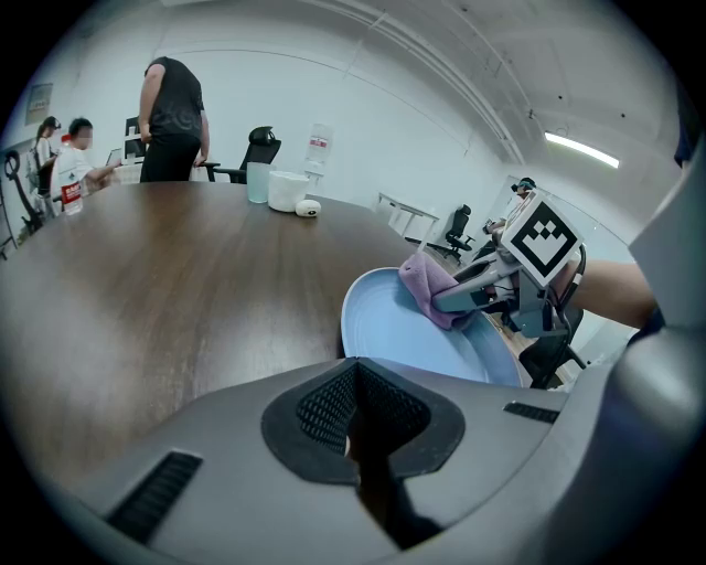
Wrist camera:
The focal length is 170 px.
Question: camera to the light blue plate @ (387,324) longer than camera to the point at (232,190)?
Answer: No

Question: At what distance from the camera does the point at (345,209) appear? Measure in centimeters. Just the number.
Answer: 60.4

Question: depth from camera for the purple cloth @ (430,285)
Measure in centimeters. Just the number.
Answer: 21.9

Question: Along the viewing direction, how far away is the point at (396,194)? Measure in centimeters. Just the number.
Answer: 272.3

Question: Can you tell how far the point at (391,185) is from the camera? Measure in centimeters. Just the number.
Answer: 260.5

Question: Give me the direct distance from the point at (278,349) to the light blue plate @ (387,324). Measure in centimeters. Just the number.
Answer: 12.2

